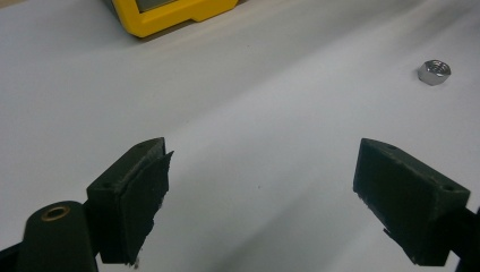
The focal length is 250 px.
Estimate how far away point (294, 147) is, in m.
0.20
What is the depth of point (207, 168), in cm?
18.6
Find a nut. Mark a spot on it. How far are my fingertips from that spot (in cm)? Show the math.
Where the fingertips would meet: pixel (261, 152), depth ~ 11.4 cm
Nut: pixel (434, 70), depth ~ 22.4 cm
Ahead = object depth - fingertip depth = 22.4 - 11.4 = 11.0 cm
Right of the fingertips ~ 16.9 cm
Down from the fingertips ~ -6.8 cm
Total distance = sqrt(ahead**2 + right**2 + down**2) = sqrt(11.0**2 + 16.9**2 + (-6.8)**2) = 21.3 cm
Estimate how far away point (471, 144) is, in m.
0.20
